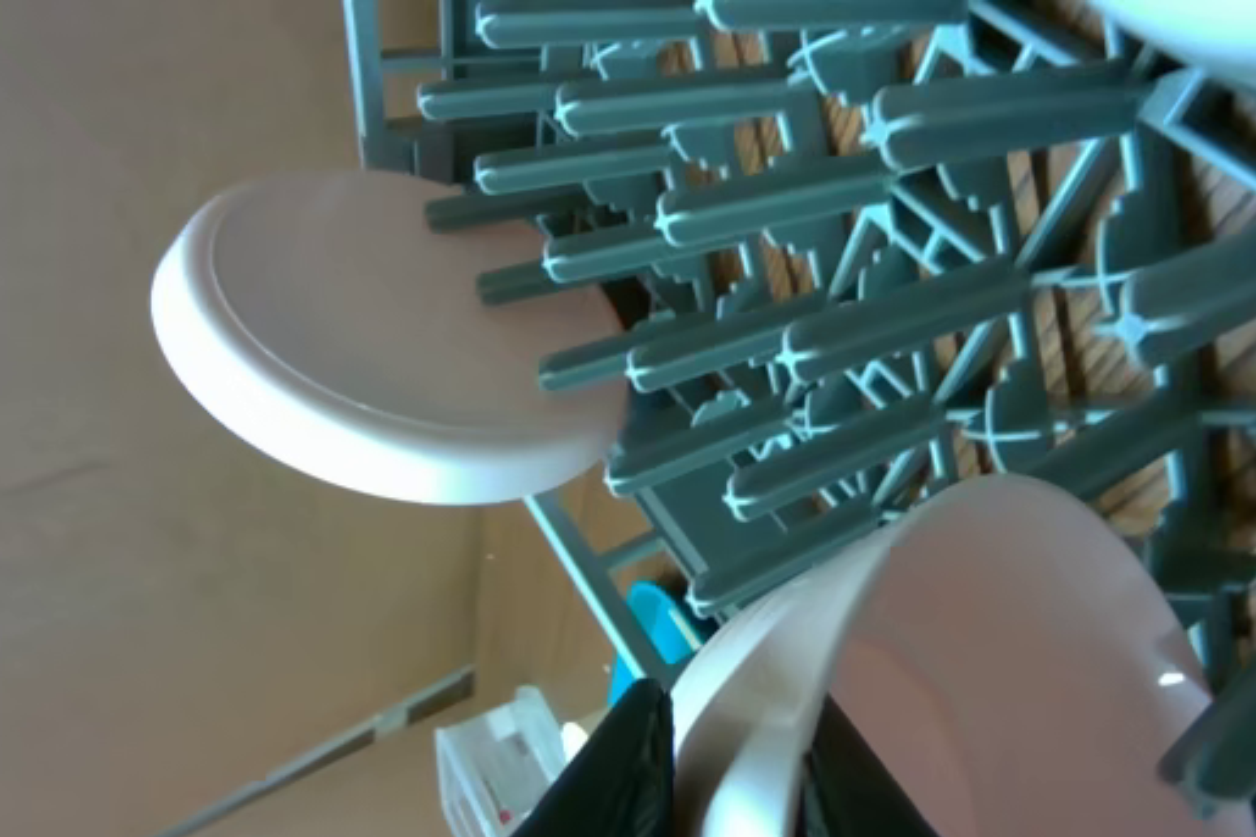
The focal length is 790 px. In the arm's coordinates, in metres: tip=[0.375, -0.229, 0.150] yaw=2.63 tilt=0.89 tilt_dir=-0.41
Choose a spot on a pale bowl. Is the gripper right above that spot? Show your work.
Pale bowl: pixel (1003, 638)
Going straight down, the gripper lands at: (1248, 387)
Error right in the image ≈ -0.001 m
Error up in the image ≈ -0.026 m
Image right, in the arm's axes = (cos(yaw), sin(yaw)) = (cos(2.63), sin(2.63)) = (-0.872, 0.490)
Image up, in the arm's axes = (-sin(yaw), cos(yaw)) = (-0.490, -0.872)
Move = error right * image right + error up * image up = -0.001 * (-0.872, 0.490) + (-0.026) * (-0.490, -0.872) = (0.014, 0.022) m
Goal = tip + move = (0.375, -0.229) + (0.014, 0.022) = (0.389, -0.207) m
Distance to move = sqrt(0.014^2 + 0.022^2) = 0.026 m
Lined up (within 0.02 m)? 0.026 >= 0.02, so no
